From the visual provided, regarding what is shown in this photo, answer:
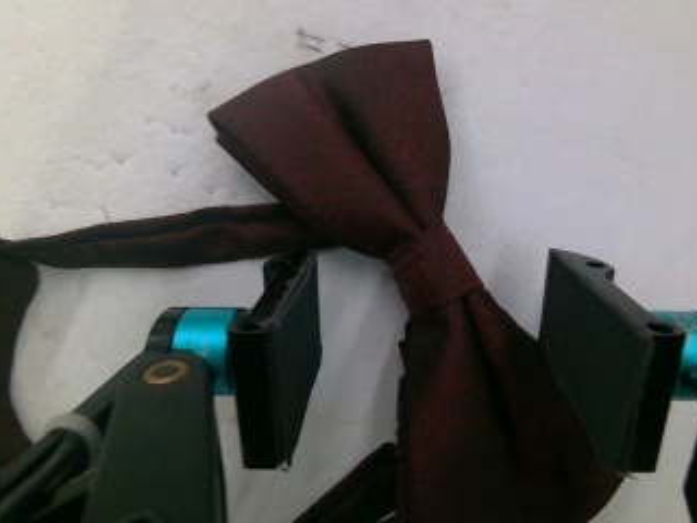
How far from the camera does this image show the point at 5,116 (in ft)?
0.443

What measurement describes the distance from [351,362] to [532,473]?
0.161 ft

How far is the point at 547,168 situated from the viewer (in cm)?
12.0

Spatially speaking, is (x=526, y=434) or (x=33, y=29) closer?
(x=526, y=434)

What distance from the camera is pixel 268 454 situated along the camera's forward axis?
2.95 inches

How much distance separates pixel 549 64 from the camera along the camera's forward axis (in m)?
0.124

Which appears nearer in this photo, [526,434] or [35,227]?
[526,434]

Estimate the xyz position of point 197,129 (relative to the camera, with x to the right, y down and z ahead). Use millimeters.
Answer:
(-40, -35, 130)

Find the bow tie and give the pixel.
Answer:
(404, 249)

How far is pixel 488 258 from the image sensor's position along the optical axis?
118 mm

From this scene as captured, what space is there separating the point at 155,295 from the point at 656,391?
111 mm

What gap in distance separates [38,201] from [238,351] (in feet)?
0.303

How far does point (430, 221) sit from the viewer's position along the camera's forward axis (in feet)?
0.344

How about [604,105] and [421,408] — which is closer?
[421,408]

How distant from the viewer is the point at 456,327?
0.086 meters

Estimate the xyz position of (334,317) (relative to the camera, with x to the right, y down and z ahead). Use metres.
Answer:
(-0.003, 0.014, 0.120)

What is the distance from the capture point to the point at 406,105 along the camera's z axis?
0.112m

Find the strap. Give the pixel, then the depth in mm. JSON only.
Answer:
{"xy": [107, 240], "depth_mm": 123}

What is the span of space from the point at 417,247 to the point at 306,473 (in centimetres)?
6.1
